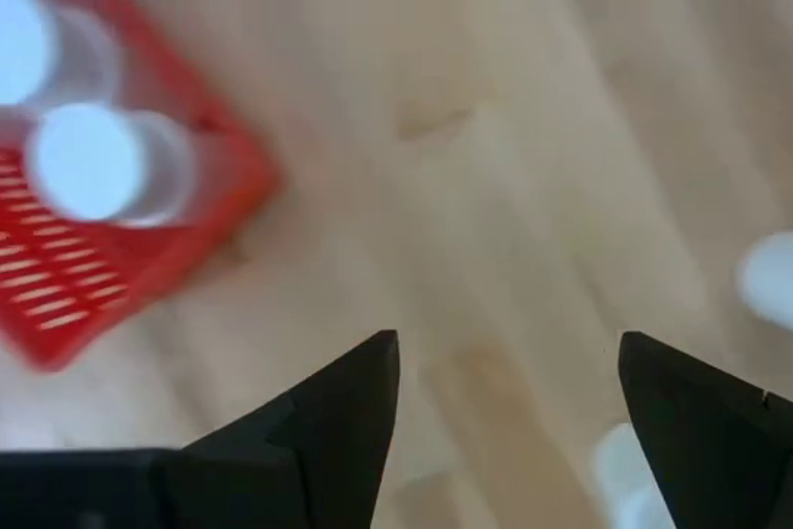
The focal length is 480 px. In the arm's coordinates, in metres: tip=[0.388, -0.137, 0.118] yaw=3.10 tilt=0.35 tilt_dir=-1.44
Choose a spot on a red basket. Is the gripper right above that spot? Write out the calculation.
Red basket: pixel (80, 272)
Going straight down, the gripper lands at: (506, 307)
Gap right in the image ≈ -0.181 m
Gap up in the image ≈ 0.017 m
Image right, in the arm's axes = (cos(yaw), sin(yaw)) = (cos(3.10), sin(3.10)) = (-0.999, 0.042)
Image up, in the arm's axes = (-sin(yaw), cos(yaw)) = (-0.042, -0.999)
Move = gap right × image right + gap up × image up = -0.181 × (-0.999, 0.042) + 0.017 × (-0.042, -0.999) = (0.180, -0.025) m
Target = tip + move = (0.388, -0.137) + (0.180, -0.025) = (0.568, -0.162) m
Length of the move = √(0.180² + (-0.025)²) = 0.182 m
Lined up (within 0.02 m)? 0.182 ≥ 0.02, so no
